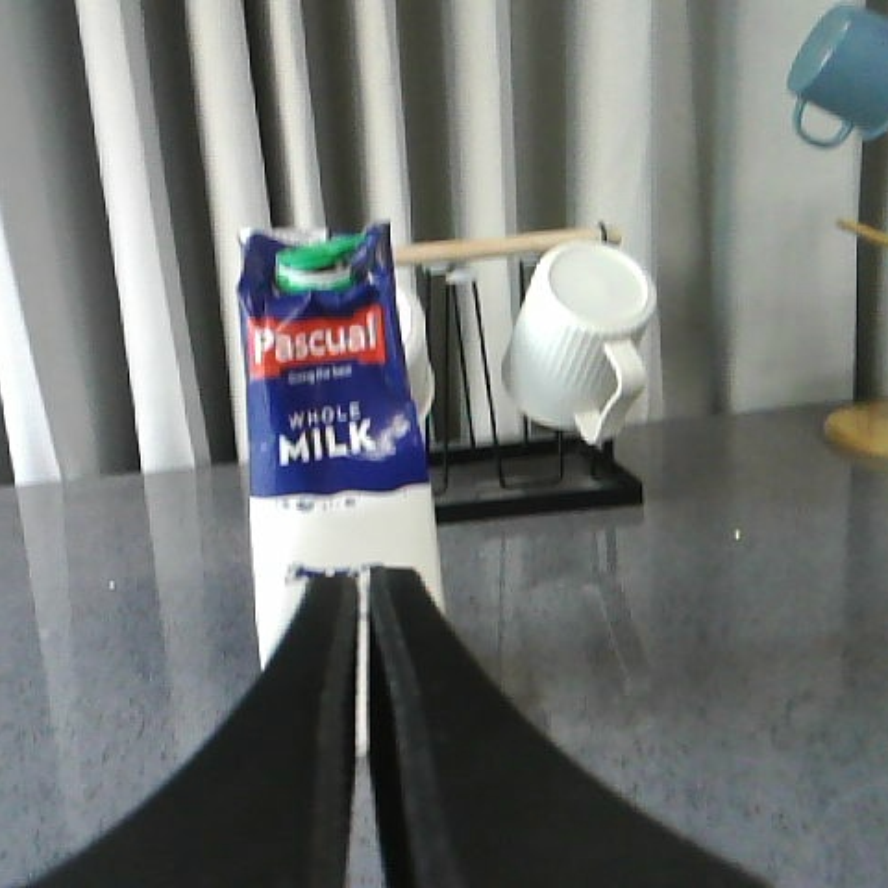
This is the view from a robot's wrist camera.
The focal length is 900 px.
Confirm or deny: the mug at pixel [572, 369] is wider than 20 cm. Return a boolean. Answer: False
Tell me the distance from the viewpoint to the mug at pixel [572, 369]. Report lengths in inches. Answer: Around 22.0 in.
